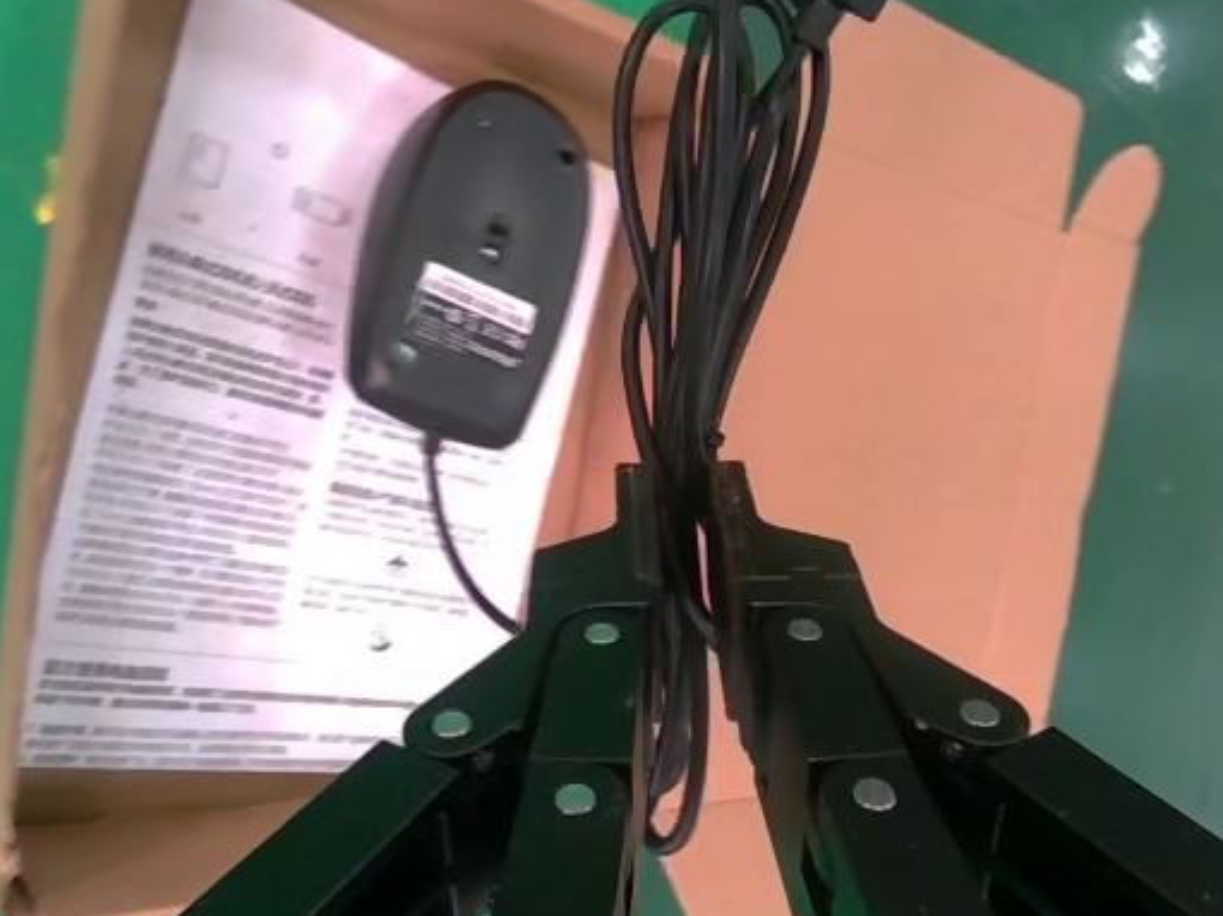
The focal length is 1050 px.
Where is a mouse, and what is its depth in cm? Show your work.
Location: (480, 202)
Edge pixels: (428, 433), (510, 85)
Apparent size = sqrt((510 - 428)**2 + (433 - 85)**2) = 358 px
Real size ~ 9.5 cm
Depth = focal length * real size / apparent size = 1050 * 9.5 / 358 = 27.9 cm
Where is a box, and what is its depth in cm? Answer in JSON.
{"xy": [919, 406], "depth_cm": 37.4}
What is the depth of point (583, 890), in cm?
7.9
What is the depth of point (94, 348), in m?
0.249
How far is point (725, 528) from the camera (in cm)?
14.0
